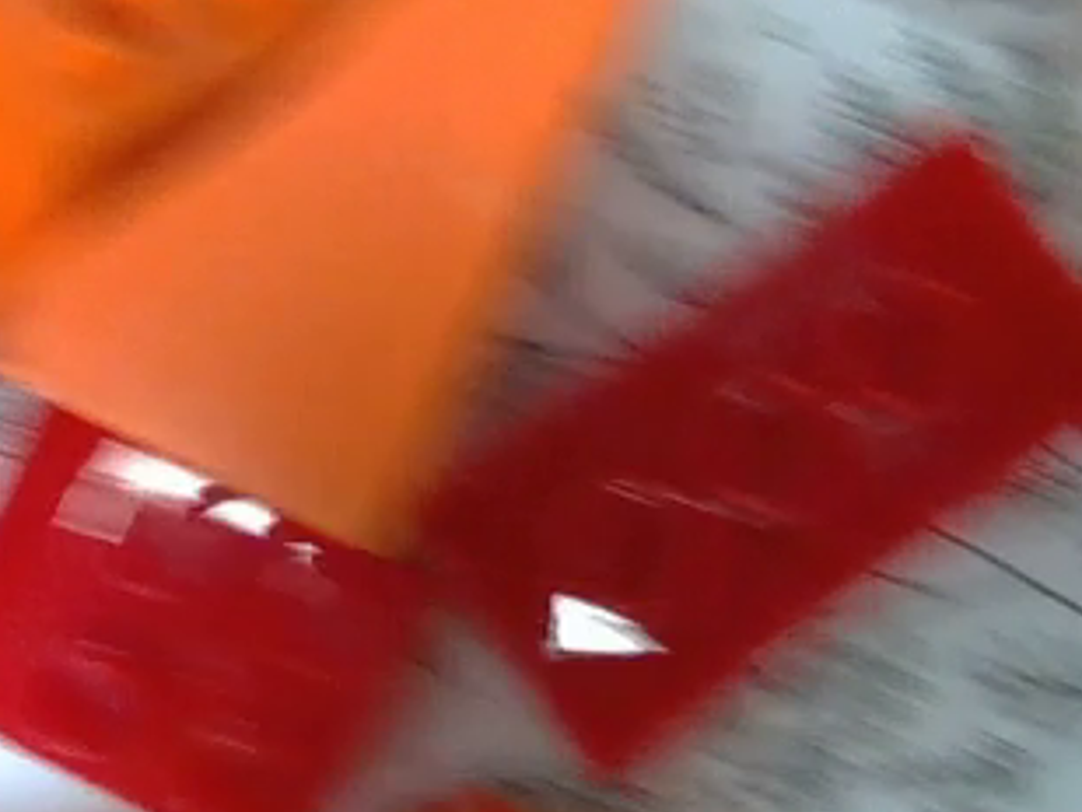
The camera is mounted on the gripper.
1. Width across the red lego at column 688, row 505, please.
1.1 in
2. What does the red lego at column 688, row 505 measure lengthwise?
2.4 in
